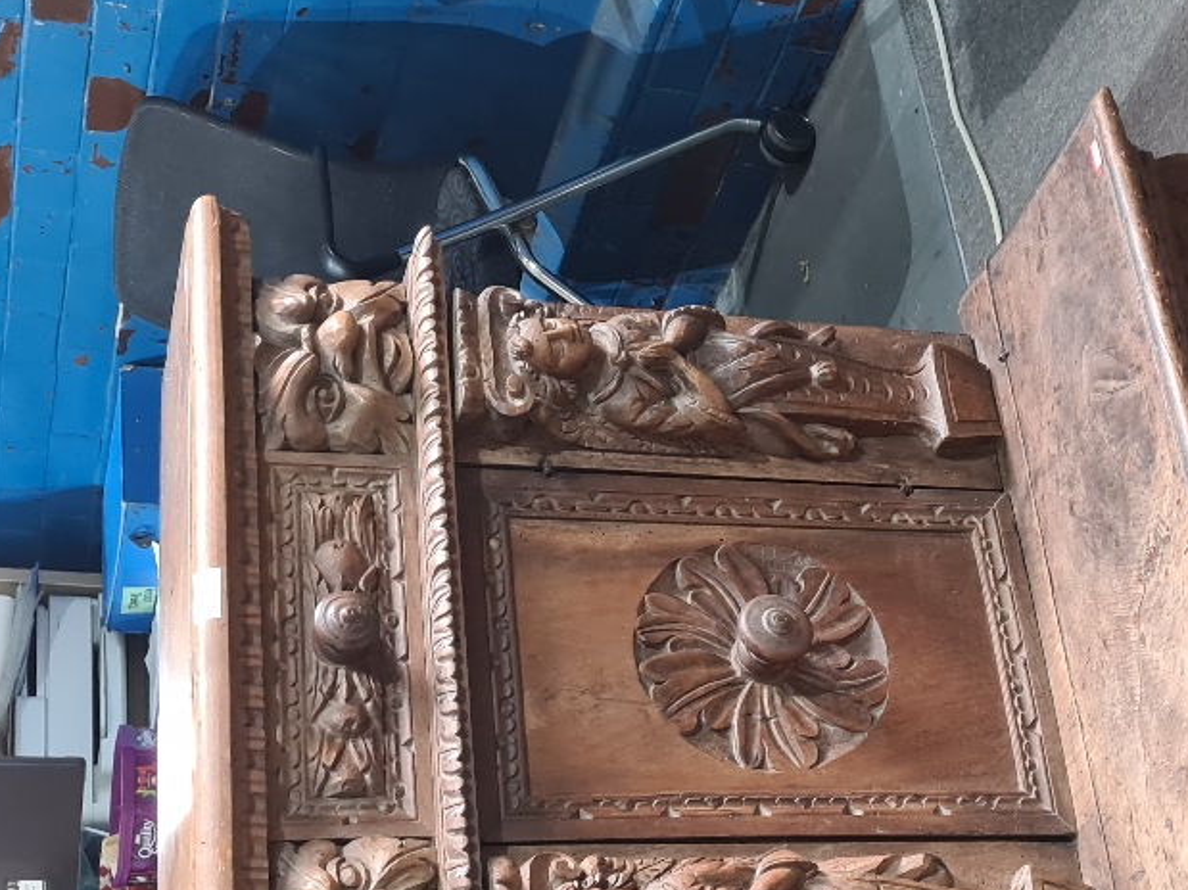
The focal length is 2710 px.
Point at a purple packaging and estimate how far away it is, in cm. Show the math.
Location: (135, 804)
Edge pixels: (133, 726), (135, 883)
Size in pixels = √((135 - 133)² + (883 - 726)²) = 157 px
Physical size ≈ 16.9 cm
Distance = focal length · physical size / size in pixels = 2710 · 16.9 / 157 = 291.7 cm
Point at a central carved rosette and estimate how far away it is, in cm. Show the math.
Location: (762, 656)
Edge pixels: (643, 599), (879, 716)
Size in pixels = √((879 - 643)² + (716 - 599)²) = 263 px
Physical size ≈ 16.4 cm
Distance = focal length · physical size / size in pixels = 2710 · 16.4 / 263 = 169.0 cm
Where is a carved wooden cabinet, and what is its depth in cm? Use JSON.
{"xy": [814, 708], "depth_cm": 168.1}
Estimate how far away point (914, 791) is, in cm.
167.1
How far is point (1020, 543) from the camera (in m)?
1.790
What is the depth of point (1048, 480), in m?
1.757
